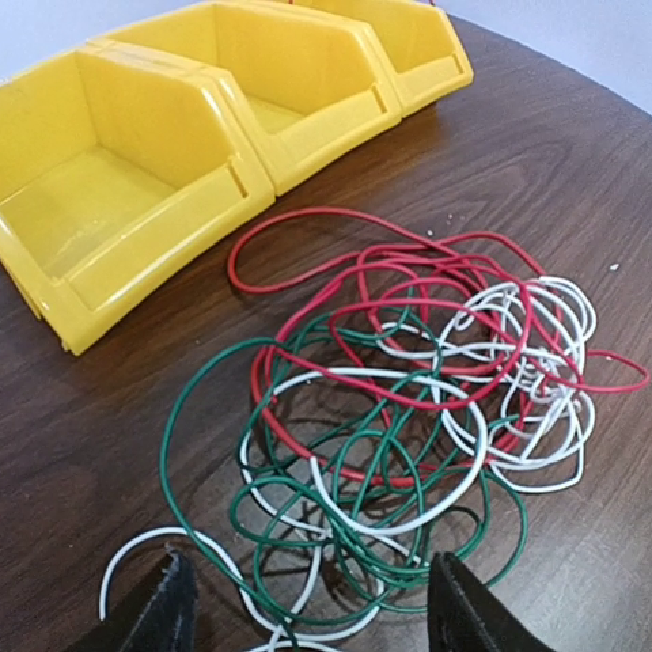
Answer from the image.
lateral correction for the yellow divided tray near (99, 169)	14.0 cm left
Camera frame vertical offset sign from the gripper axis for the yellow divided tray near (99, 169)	Up
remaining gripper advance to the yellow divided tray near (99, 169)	22.6 cm
